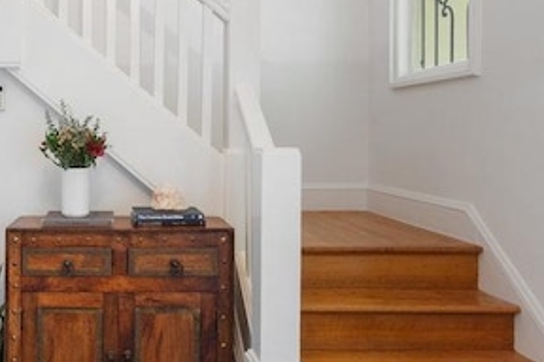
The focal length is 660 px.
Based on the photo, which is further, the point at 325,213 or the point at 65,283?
the point at 325,213

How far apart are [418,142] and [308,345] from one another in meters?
1.47

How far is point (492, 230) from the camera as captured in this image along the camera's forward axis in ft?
10.0

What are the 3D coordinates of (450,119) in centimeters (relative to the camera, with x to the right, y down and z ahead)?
(86, -30, 343)

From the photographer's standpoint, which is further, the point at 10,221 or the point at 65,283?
the point at 10,221

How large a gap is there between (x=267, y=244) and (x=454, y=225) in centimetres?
139

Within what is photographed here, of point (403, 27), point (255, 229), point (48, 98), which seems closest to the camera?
point (255, 229)

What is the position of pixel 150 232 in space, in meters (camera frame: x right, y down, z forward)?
(-0.47, 0.20, 2.48)

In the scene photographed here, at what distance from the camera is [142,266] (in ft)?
8.11

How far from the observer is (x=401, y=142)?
3911 millimetres

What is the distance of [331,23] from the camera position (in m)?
4.26

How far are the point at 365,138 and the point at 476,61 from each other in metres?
1.22

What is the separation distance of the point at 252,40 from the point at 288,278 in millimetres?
1137

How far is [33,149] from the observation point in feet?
9.55

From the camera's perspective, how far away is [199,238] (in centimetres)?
251

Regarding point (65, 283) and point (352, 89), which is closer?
point (65, 283)

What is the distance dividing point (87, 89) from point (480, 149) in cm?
179

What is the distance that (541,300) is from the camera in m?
2.73

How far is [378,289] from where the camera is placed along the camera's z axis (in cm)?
302

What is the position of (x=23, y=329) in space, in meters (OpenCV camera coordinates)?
(-0.95, 0.57, 2.40)

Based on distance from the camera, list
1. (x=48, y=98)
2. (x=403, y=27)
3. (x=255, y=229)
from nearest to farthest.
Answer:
(x=255, y=229) → (x=48, y=98) → (x=403, y=27)

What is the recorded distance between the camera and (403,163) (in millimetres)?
3889

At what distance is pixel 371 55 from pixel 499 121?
1.43 m
